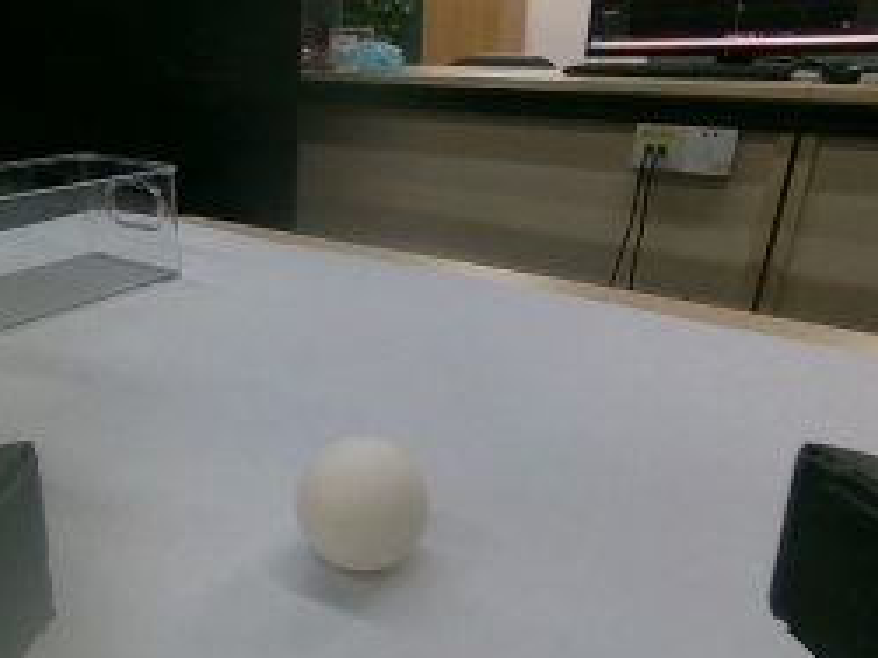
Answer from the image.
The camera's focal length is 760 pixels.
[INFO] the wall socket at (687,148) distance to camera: 138.0 centimeters
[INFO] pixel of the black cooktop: no black cooktop in this image
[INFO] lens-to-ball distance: 21.6 centimeters
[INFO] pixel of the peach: peach not found
